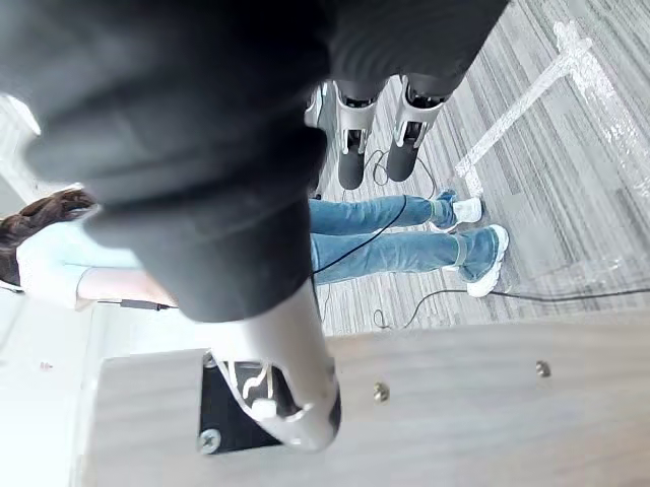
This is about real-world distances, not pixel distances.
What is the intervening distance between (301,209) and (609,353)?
232mm

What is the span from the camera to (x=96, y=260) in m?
0.790

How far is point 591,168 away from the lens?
688 mm

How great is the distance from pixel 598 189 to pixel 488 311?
1.520 feet

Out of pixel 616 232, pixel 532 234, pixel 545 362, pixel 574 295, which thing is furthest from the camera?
pixel 532 234

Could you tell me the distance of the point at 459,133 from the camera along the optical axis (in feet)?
3.617

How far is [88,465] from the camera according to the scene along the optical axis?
11.2 cm

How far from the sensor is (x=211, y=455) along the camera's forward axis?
12.0 centimetres

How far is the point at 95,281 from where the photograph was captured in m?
0.770

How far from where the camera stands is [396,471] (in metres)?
0.130

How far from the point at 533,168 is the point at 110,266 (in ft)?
3.786

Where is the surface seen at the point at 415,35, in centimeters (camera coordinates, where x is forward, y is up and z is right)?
(6.9, 5.0, 2.3)

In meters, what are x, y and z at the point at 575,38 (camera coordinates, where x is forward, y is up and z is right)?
(0.710, 0.517, 0.618)

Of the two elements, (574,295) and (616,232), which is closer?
(616,232)

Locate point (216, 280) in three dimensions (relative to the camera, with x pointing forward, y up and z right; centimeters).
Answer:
(6.2, -0.5, -2.0)

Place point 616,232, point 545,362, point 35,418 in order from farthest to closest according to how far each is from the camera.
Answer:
point 35,418, point 616,232, point 545,362

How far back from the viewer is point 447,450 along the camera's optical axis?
140 mm

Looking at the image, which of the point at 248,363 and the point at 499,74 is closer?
the point at 248,363

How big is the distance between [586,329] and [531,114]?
0.872 m

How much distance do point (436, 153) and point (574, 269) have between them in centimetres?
68.6

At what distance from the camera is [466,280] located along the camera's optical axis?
1003 mm

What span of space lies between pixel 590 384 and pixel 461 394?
86 millimetres

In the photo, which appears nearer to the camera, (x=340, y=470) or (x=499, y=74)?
(x=340, y=470)
